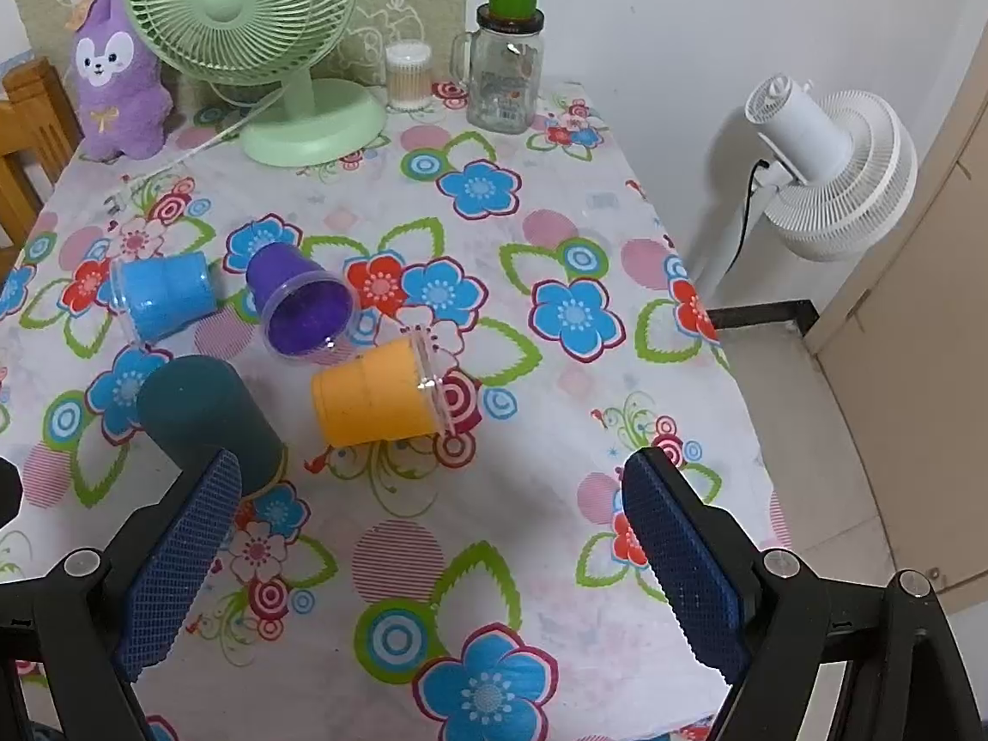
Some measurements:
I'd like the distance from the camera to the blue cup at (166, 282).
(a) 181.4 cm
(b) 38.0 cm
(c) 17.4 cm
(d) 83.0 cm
b

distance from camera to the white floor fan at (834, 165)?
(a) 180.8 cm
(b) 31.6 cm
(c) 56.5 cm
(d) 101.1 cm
c

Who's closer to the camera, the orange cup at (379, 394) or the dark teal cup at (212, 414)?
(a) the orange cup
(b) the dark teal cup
b

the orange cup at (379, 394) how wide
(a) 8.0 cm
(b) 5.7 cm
a

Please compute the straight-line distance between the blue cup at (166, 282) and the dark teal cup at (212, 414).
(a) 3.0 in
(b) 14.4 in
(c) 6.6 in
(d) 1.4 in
c

